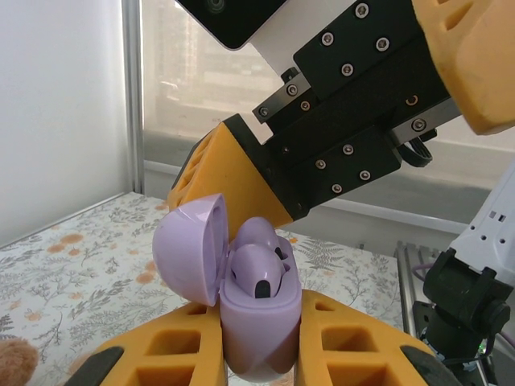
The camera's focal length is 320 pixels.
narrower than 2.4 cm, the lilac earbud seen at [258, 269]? yes
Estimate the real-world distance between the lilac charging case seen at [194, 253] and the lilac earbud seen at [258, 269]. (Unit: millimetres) approximately 15 mm
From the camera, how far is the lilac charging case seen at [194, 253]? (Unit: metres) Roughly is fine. approximately 0.07 m
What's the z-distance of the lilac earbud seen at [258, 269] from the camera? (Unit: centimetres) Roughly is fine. approximately 7 cm
